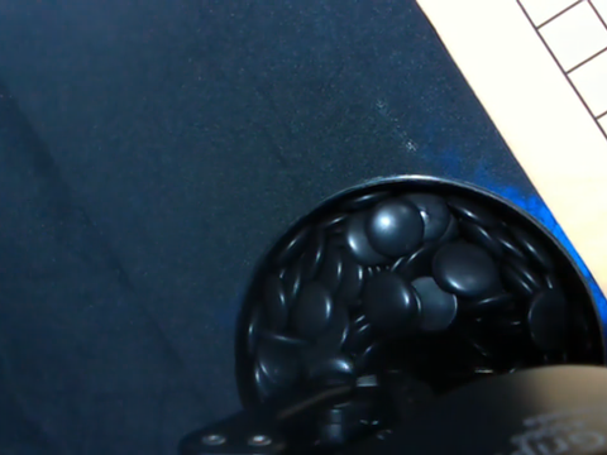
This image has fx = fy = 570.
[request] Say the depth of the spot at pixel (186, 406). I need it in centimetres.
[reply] 26.7 centimetres.
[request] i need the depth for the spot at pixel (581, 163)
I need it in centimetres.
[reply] 23.7 centimetres.
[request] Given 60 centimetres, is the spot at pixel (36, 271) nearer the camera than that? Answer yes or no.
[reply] Yes.
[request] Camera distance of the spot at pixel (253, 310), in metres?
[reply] 0.215 metres.
